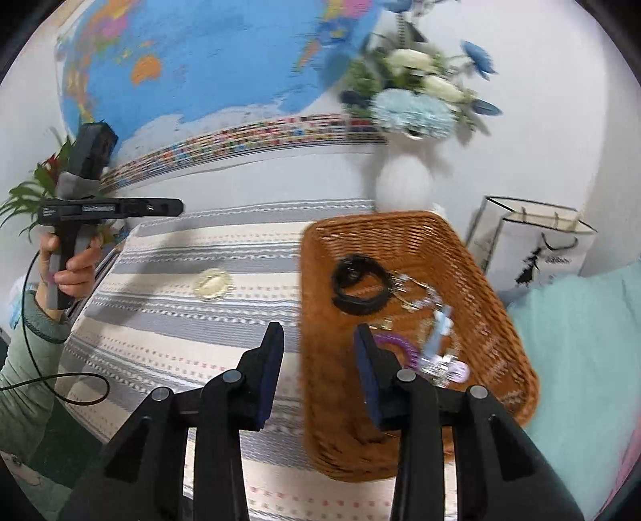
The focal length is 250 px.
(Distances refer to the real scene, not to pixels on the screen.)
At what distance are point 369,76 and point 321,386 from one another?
38.0 cm

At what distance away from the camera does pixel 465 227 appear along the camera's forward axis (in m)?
0.463

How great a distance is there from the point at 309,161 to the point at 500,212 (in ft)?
1.241

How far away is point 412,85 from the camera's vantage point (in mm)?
248

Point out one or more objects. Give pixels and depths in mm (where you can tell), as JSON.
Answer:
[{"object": "wicker basket", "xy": [414, 320], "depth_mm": 241}, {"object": "striped counter", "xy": [180, 321], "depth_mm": 303}, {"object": "pale blue clip", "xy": [439, 331], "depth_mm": 217}, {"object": "black bracelet", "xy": [361, 287]}, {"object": "purple coil band", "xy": [395, 347]}]

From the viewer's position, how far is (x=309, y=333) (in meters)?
0.201

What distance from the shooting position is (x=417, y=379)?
0.244 ft

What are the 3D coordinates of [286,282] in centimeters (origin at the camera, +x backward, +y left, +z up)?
(-33.6, 4.5, -2.1)

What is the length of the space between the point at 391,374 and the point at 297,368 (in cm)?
18.2

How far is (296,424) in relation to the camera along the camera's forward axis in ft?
0.647

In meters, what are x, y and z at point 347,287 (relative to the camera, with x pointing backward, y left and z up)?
(-0.288, -0.033, -0.023)

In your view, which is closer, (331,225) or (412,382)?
(412,382)

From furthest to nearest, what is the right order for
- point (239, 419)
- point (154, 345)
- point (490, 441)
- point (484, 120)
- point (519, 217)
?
point (519, 217), point (484, 120), point (154, 345), point (239, 419), point (490, 441)

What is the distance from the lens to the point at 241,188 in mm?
470

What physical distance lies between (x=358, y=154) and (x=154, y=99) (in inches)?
17.22

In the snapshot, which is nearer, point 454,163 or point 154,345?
point 154,345

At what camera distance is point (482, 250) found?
0.442m

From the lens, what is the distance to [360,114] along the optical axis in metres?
0.290
